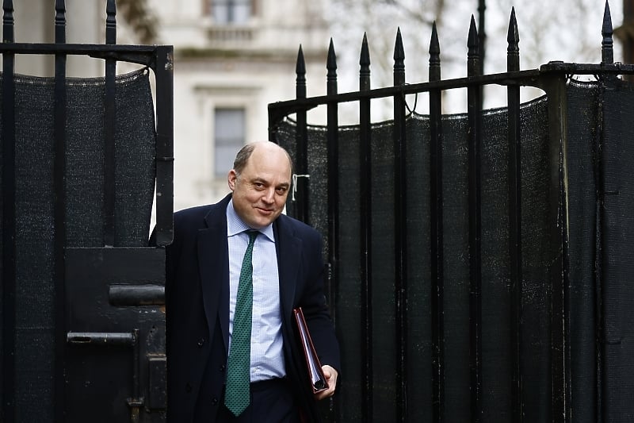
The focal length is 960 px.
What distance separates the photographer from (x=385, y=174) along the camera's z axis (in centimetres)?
514

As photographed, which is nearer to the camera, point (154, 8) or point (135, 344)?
point (135, 344)

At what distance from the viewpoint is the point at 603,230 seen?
14.1 feet

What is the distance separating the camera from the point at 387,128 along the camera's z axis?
5.15 meters

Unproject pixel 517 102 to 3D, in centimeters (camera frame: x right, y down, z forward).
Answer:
(94, -51, 448)

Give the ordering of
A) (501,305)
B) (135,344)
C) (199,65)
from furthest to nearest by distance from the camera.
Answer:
(199,65), (501,305), (135,344)

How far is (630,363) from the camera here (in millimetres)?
4320

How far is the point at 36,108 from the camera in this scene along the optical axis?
397 centimetres

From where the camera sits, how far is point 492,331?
466 centimetres

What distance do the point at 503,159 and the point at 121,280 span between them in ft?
6.28

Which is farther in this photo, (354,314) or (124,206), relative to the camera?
(354,314)

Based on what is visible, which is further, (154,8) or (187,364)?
(154,8)

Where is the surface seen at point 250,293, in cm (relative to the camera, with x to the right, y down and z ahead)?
(-29, 36, 423)

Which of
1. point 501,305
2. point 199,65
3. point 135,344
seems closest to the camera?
point 135,344

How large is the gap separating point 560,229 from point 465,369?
0.94 m

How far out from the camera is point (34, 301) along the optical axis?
3947 millimetres

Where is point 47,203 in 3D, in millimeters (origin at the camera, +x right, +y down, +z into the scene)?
(-1117, -33, 3967)

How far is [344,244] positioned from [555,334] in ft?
4.75

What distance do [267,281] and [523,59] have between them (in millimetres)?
20584

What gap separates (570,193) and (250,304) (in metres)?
1.50

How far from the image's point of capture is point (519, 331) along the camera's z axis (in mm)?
4473

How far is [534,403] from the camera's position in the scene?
14.6 ft

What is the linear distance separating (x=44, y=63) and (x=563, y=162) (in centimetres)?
517
